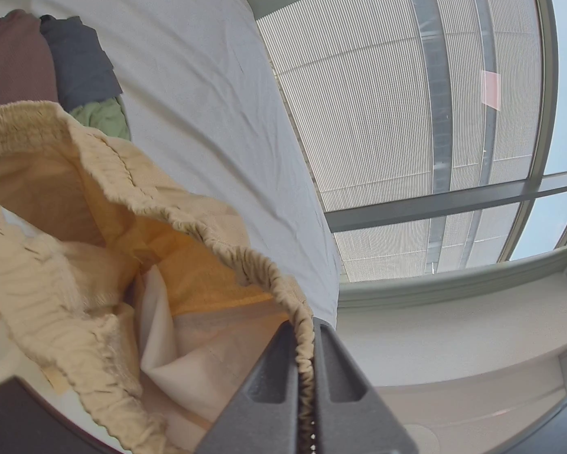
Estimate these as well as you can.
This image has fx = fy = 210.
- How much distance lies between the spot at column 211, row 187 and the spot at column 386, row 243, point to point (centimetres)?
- 148.6 cm
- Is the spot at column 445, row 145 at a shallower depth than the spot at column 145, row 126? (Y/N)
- N
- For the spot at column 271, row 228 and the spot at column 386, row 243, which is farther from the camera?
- the spot at column 386, row 243
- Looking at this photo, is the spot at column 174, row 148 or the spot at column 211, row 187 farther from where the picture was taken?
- the spot at column 211, row 187
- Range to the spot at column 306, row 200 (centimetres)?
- 105.6 cm
